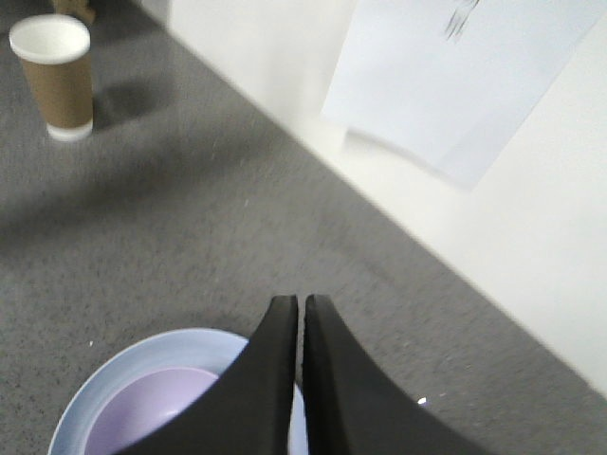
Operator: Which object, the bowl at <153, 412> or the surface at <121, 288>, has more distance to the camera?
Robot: the surface at <121, 288>
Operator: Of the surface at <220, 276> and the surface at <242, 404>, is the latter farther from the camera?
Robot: no
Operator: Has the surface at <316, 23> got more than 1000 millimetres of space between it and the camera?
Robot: no
